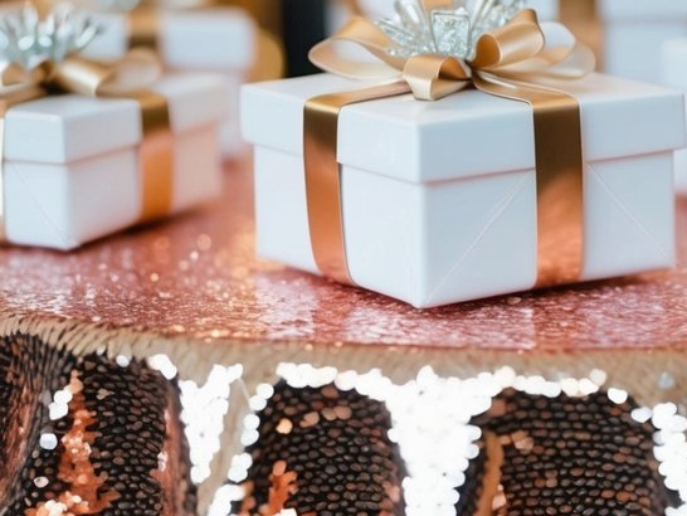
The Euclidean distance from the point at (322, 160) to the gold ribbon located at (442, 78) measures 51 mm.
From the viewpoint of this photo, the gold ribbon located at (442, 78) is 833 mm away.
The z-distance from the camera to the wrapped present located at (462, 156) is 801 mm.
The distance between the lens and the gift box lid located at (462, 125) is 801 mm.
